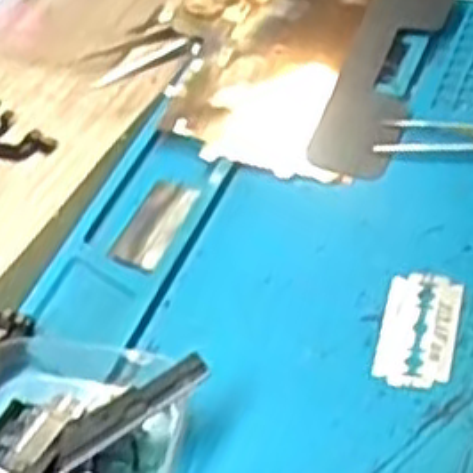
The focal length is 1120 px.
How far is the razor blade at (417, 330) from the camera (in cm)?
33.3
